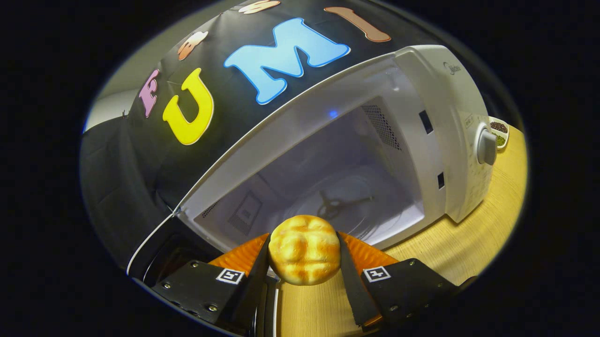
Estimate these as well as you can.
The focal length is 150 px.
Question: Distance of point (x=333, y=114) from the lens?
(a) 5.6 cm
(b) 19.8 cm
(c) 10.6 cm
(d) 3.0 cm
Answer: (c)

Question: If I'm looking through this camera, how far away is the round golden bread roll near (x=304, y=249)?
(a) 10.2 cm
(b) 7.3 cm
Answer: (a)

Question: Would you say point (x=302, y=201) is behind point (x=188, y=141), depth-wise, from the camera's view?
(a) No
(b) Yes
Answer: (a)

